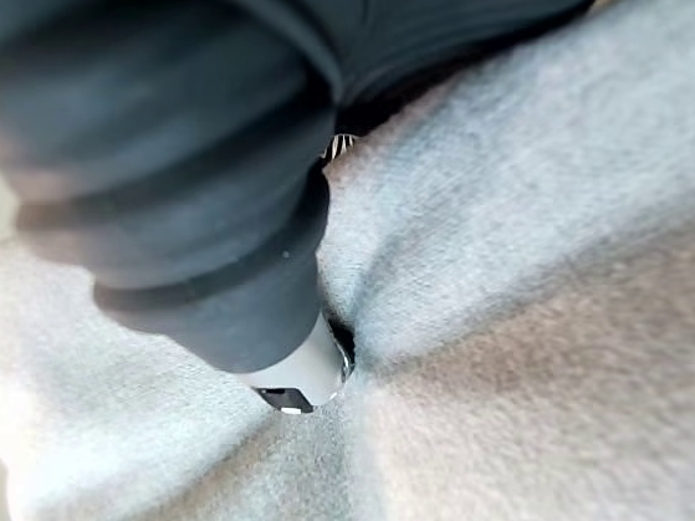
From the camera, how far is the surface at (624, 427)?
7.7 cm
From the camera, how far is the cushion @ (553, 338)?
9.1 cm
From the camera, how far is the surface at (603, 371)?
8.3 cm
From the camera, how far is the surface at (172, 501)?
10.7 cm
